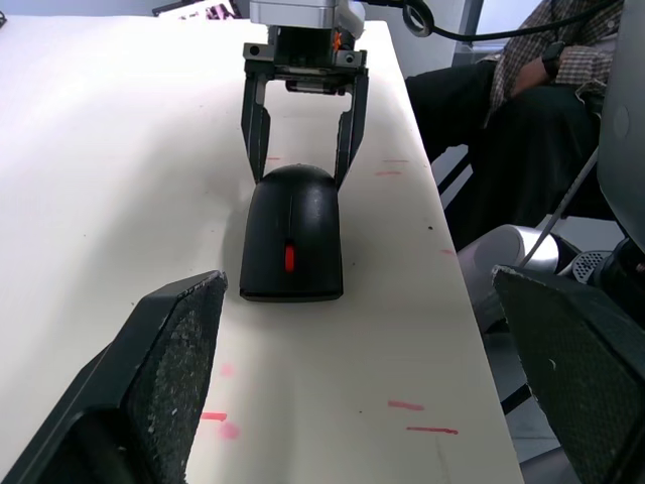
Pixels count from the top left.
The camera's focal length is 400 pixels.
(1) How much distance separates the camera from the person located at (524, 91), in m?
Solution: That's 0.88 m.
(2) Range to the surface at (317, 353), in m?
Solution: The surface at (317, 353) sits about 0.20 m away.
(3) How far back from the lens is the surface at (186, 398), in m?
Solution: Roughly 0.07 m from the viewpoint.
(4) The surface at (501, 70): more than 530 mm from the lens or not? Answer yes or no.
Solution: Yes
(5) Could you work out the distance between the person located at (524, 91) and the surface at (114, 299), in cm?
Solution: Best guess: 94 cm.
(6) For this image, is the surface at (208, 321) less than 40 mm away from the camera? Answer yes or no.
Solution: No
